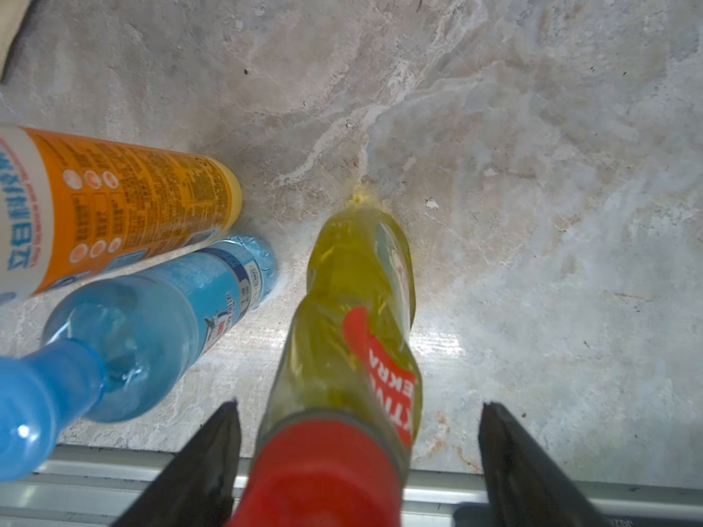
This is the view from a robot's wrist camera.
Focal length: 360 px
- pre-approach TCP alignment for the big orange bottle at pixel <15, 211>: Left: 94 millimeters, up: 47 millimeters.
- the small blue bottle at pixel <129, 331> left-right relation to gripper: Left.
- forward end effector travel left to the small blue bottle at pixel <129, 331>: 32 millimeters.
- the big orange bottle at pixel <15, 211> observed depth: 95 millimeters.
